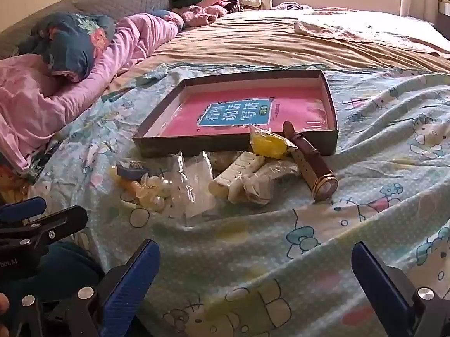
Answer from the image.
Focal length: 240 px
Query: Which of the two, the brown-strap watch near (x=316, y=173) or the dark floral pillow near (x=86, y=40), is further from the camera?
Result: The dark floral pillow
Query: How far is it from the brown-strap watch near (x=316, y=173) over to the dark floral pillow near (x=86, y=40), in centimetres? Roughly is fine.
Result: About 77 cm
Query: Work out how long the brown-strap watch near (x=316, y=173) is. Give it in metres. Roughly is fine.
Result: About 0.08 m
